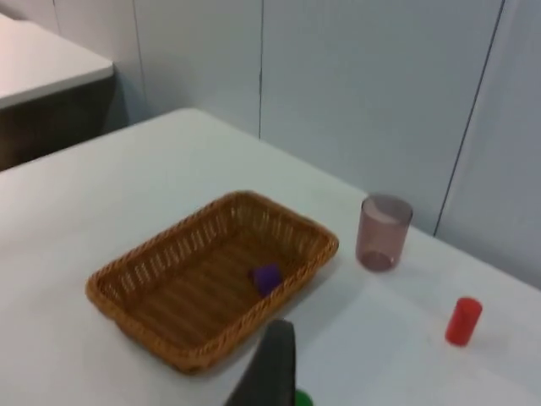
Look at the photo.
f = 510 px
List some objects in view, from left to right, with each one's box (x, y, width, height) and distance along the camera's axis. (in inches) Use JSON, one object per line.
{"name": "brown wicker basket", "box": [86, 192, 252, 182], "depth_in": 26.8}
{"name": "purple block", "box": [251, 264, 31, 33], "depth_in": 26.6}
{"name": "pink transparent cup", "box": [356, 195, 57, 77], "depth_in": 28.3}
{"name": "red cylinder", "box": [445, 297, 38, 50], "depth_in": 24.4}

